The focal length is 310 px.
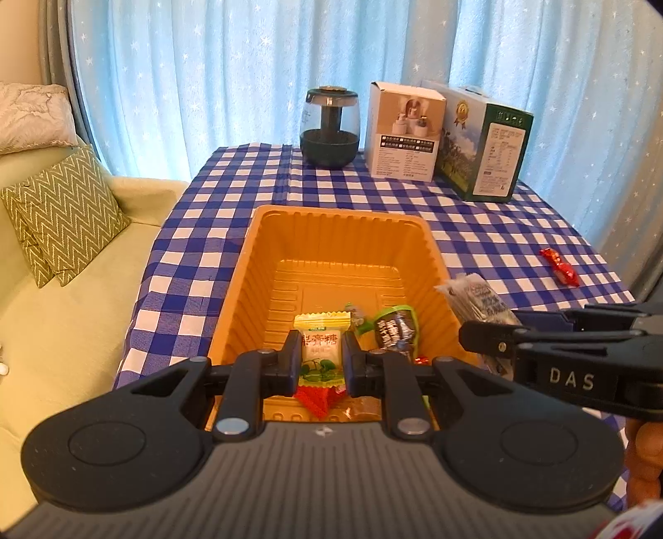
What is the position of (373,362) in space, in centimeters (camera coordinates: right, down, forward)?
(1.7, 3.5, 10.2)

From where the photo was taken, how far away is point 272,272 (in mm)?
364

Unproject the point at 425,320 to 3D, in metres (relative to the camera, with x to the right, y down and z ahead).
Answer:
(0.107, 0.060, 0.306)

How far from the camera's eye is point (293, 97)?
81.3cm

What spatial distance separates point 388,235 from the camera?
383 millimetres

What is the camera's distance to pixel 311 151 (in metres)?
0.609

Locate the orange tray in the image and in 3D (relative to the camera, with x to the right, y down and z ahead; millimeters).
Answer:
(257, 265), at (-69, 3, 320)

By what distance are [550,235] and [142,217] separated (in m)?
1.251

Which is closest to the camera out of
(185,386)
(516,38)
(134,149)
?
(185,386)

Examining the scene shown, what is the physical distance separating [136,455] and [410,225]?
372 millimetres

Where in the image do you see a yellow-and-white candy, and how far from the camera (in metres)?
(321,348), 0.138 metres

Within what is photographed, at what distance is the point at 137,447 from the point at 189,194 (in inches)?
21.37

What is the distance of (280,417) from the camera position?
9.64 inches

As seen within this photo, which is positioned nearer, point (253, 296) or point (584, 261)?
point (253, 296)

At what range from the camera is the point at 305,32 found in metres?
0.678

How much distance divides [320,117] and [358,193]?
0.601ft

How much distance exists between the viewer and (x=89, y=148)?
87.3 centimetres

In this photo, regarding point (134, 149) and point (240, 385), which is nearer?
point (240, 385)

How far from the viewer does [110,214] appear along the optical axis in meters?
0.919
